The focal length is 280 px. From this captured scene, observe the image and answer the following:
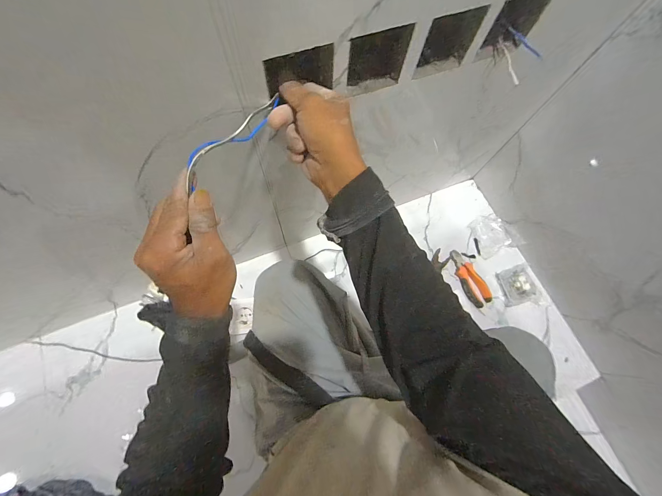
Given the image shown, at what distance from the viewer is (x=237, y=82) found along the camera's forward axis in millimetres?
268

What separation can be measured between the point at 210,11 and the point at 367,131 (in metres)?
0.755

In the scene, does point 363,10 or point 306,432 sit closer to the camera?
point 363,10

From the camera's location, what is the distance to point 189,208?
245 mm

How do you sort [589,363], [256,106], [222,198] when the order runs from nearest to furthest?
[256,106]
[222,198]
[589,363]

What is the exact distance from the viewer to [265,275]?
0.594 meters

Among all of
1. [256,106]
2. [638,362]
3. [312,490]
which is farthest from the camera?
[638,362]

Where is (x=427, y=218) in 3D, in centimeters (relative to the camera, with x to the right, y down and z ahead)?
(27.6, -8.5, 79.2)

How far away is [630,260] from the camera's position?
55.3 cm

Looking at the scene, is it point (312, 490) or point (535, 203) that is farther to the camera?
point (535, 203)

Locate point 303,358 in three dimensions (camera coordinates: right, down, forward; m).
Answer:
(-0.051, 0.205, 0.515)

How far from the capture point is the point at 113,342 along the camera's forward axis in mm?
662

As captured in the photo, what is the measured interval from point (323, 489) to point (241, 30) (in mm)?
388

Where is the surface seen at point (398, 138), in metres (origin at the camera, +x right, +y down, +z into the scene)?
(0.219, -0.353, 0.898)

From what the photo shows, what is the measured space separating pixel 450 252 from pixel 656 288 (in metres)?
0.376

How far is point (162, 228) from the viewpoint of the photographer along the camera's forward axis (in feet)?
0.758

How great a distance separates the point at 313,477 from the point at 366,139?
0.868m

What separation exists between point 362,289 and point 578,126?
61.4 centimetres

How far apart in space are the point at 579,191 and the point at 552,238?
0.125 meters

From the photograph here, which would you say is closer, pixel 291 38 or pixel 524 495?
pixel 524 495

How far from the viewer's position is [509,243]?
0.769 meters

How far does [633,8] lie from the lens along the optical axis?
0.411 metres

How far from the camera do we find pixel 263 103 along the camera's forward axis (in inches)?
11.71
